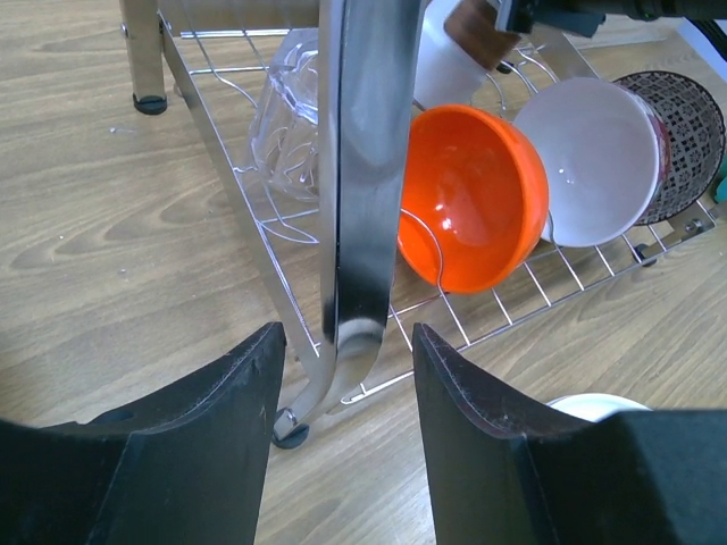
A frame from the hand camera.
lens-to-point x=36, y=159 distance (cm) ... 29
point x=375, y=128 depth (from camera) (cm) ... 10
sensor-to-point x=677, y=318 distance (cm) ... 42
camera range to point x=275, y=45 (cm) ... 41
camera depth of point x=100, y=526 (cm) ... 5
camera depth of point x=148, y=210 (cm) ... 30
spatial distance point x=677, y=318 to point x=610, y=266 (cm) ... 8
